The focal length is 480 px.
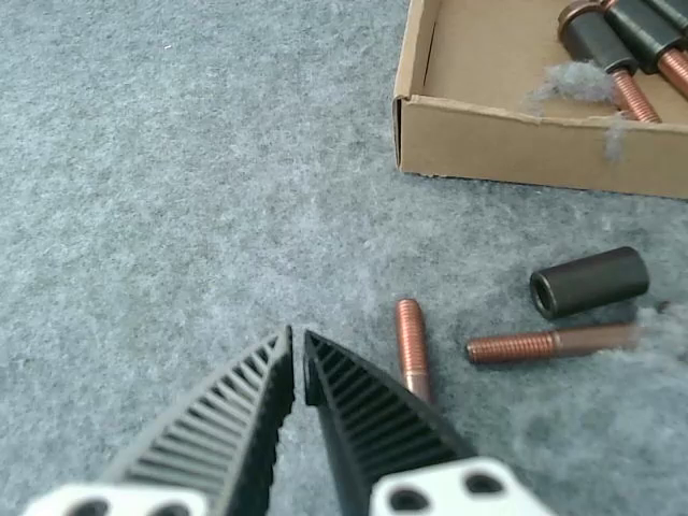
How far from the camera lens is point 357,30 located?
252 millimetres

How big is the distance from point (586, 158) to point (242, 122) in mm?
152

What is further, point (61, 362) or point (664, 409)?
point (61, 362)

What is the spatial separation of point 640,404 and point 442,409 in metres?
0.060

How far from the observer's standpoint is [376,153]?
212mm

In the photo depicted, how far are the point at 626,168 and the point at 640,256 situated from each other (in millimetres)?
33

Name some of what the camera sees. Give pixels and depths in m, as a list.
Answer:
- copper bolt [411, 348]: 0.162 m
- grey carpet [162, 161]: 0.231 m

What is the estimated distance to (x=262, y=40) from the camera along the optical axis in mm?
261

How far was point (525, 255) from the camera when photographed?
0.178m

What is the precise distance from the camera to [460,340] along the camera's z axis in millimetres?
168

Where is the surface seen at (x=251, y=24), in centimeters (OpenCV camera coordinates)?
(-5.2, -13.0, 26.9)

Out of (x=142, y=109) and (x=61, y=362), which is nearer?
(x=61, y=362)

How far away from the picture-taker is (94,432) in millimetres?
175

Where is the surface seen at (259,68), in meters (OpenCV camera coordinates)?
(-0.044, -0.099, 0.251)

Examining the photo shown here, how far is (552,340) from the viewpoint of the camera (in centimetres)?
15.6

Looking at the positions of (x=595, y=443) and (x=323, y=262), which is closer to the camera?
(x=595, y=443)

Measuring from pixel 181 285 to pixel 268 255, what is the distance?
0.037 meters

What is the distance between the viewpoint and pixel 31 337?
0.649 ft
